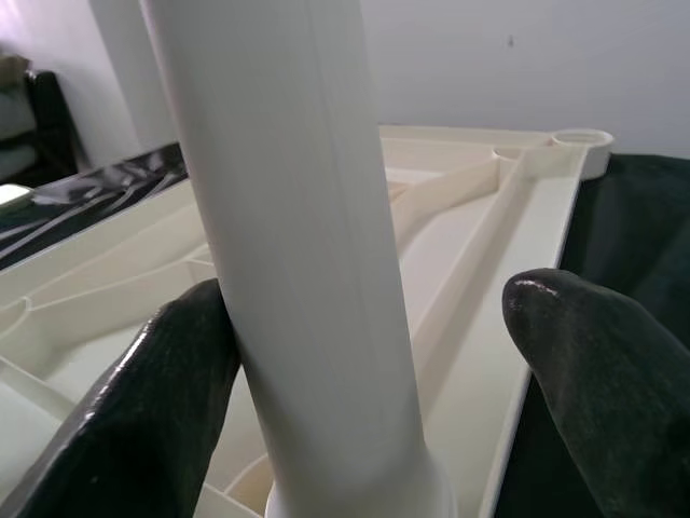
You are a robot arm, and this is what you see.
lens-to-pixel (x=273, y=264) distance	7.4 cm
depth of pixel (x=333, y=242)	7.4 cm
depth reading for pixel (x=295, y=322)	7.6 cm
